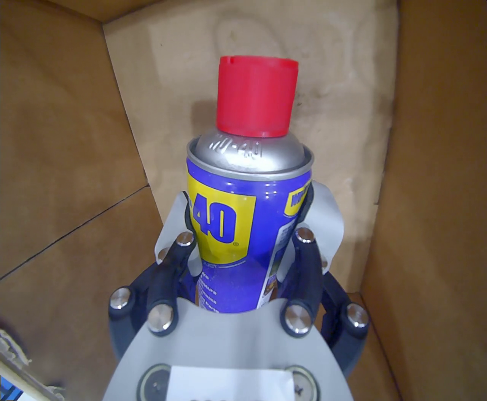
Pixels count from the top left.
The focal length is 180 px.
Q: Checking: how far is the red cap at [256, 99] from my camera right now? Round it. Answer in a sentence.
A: The range from the camera to the red cap at [256, 99] is 7 centimeters.
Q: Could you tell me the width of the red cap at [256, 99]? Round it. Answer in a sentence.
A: Measured across, the red cap at [256, 99] comes to 3 centimeters.
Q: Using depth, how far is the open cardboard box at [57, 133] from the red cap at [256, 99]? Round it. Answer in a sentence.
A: The actual distance between the open cardboard box at [57, 133] and the red cap at [256, 99] is close to 13 centimeters.
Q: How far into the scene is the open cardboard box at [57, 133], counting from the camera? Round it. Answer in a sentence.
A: The distance between the lens and the open cardboard box at [57, 133] is 11 centimeters.
